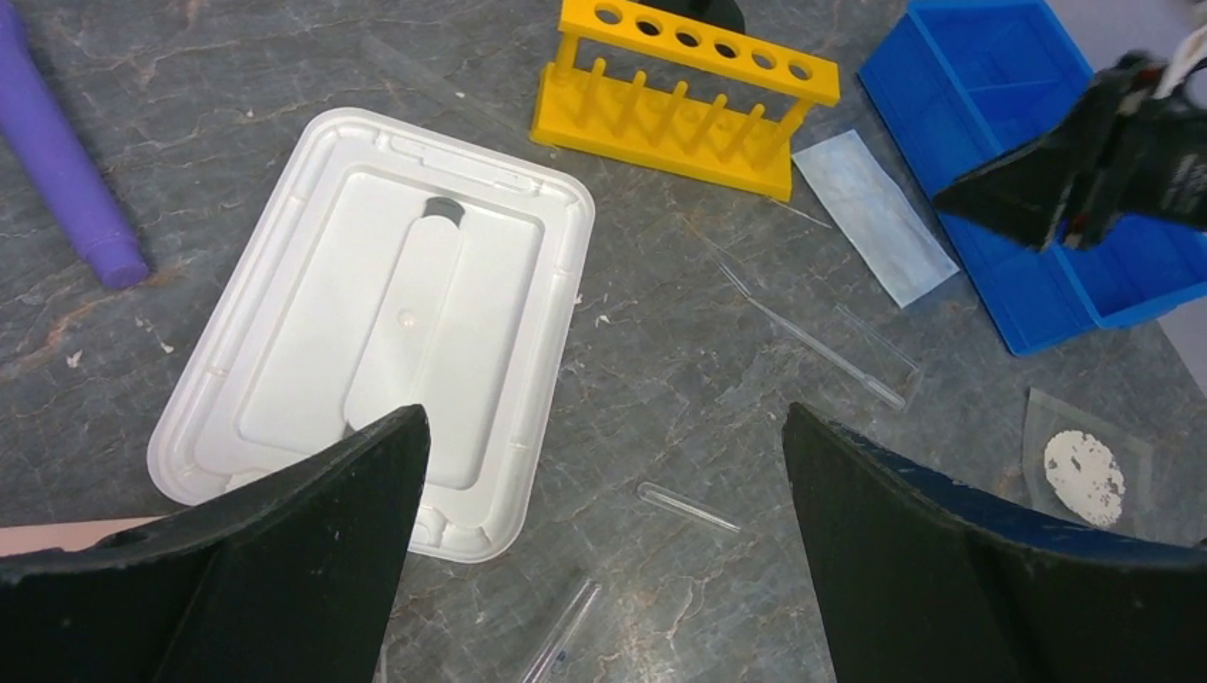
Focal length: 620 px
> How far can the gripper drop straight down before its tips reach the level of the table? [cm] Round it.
27 cm
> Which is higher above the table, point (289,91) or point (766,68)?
point (766,68)
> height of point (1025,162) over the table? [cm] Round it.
19 cm
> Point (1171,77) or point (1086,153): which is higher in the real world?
point (1171,77)
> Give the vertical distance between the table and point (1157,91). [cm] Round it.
25 cm
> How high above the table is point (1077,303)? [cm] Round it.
8 cm
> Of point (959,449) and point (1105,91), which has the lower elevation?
point (959,449)
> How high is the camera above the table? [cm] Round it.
42 cm
